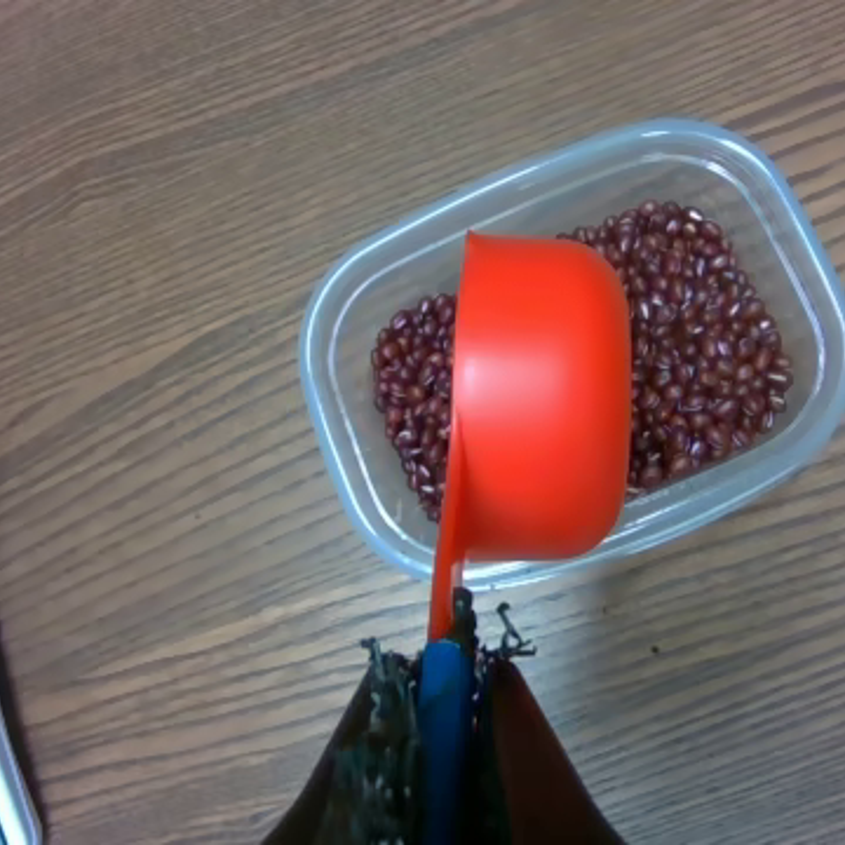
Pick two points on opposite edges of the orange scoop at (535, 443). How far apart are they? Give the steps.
Real size ~ 2.5 cm
Edge pixels: (450, 436), (628, 451)
Size in pixels = sqrt((628 - 450)**2 + (451 - 436)**2) = 179 px
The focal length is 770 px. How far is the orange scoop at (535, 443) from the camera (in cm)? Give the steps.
Depth = focal length * real size / size in pixels = 770 * 2.5 / 179 = 10.8 cm
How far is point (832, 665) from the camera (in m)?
0.269
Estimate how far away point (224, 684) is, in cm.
30.1
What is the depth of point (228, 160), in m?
0.336
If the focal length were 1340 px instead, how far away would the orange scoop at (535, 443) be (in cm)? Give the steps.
Depth = focal length * real size / size in pixels = 1340 * 2.5 / 179 = 18.7 cm
